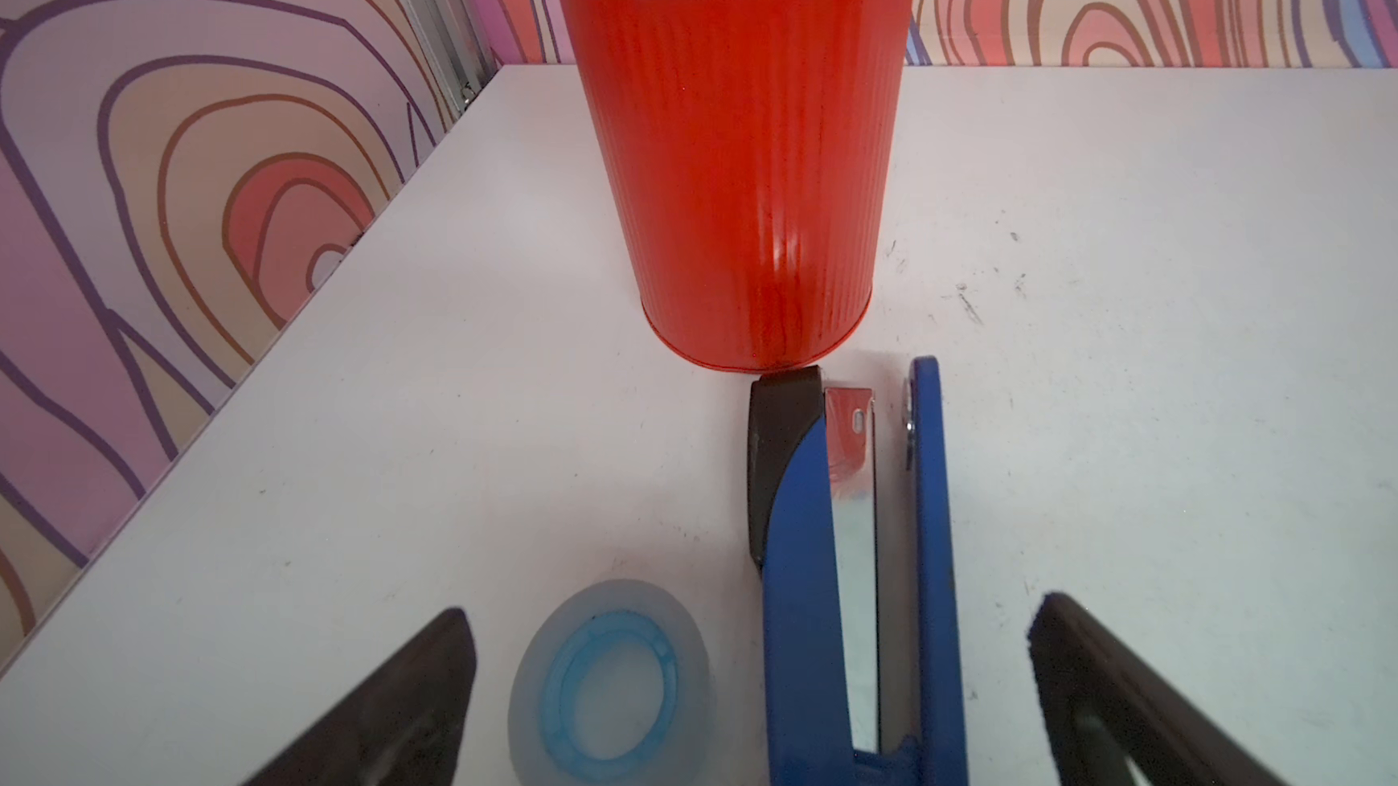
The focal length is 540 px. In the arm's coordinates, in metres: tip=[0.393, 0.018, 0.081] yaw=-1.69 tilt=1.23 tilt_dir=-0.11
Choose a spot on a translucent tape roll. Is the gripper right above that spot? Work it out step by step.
Translucent tape roll: at (614, 691)
Spot straight below the gripper: (739, 721)
Gap right in the picture: about -0.034 m
Gap up in the picture: about 0.006 m
Picture right, in the arm's axes = (cos(yaw), sin(yaw)) = (cos(-1.69), sin(-1.69)) = (-0.119, -0.993)
Picture up, in the arm's axes = (-sin(yaw), cos(yaw)) = (0.993, -0.119)
Move = gap right * picture right + gap up * picture up = -0.034 * (-0.119, -0.993) + 0.006 * (0.993, -0.119) = (0.010, 0.033) m
Goal = tip + move = (0.393, 0.018) + (0.010, 0.033) = (0.403, 0.051) m
Distance to move = sqrt(0.010^2 + 0.033^2) = 0.034 m
Lined up (within 0.02 m)? 0.034 >= 0.02, so no
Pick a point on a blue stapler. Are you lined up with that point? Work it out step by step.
Blue stapler: at (839, 781)
Spot straight below the gripper: (739, 721)
Gap right in the picture: about 0.022 m
Gap up in the picture: about -0.015 m
Picture right, in the arm's axes = (cos(yaw), sin(yaw)) = (cos(-1.69), sin(-1.69)) = (-0.119, -0.993)
Picture up, in the arm's axes = (-sin(yaw), cos(yaw)) = (0.993, -0.119)
Move = gap right * picture right + gap up * picture up = 0.022 * (-0.119, -0.993) + (-0.015) * (0.993, -0.119) = (-0.018, -0.020) m
Goal = tip + move = (0.393, 0.018) + (-0.018, -0.020) = (0.375, -0.002) m
Distance to move = sqrt((-0.018)^2 + (-0.020)^2) = 0.027 m
Lined up (within 0.02 m)? 0.027 >= 0.02, so no
